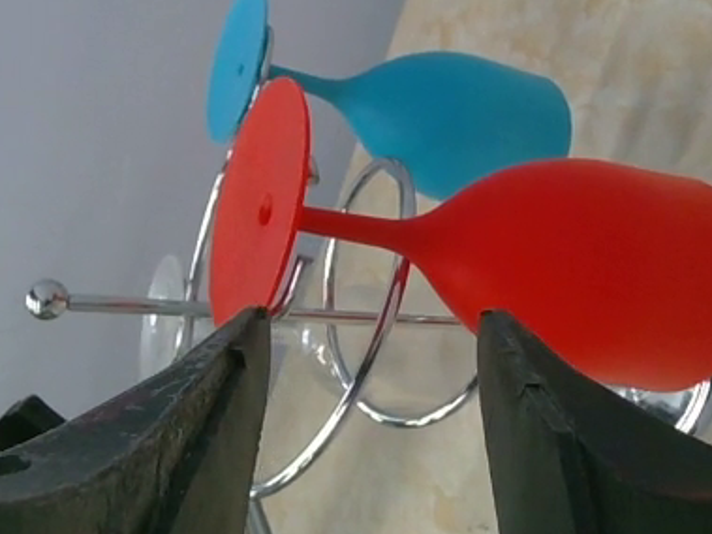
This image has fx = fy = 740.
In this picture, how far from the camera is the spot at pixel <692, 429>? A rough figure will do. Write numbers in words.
Thirty-five centimetres
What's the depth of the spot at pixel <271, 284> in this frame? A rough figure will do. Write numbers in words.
Nineteen centimetres
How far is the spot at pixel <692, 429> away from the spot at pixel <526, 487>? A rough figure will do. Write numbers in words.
Twenty-nine centimetres
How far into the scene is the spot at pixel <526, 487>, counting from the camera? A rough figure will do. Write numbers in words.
Ten centimetres
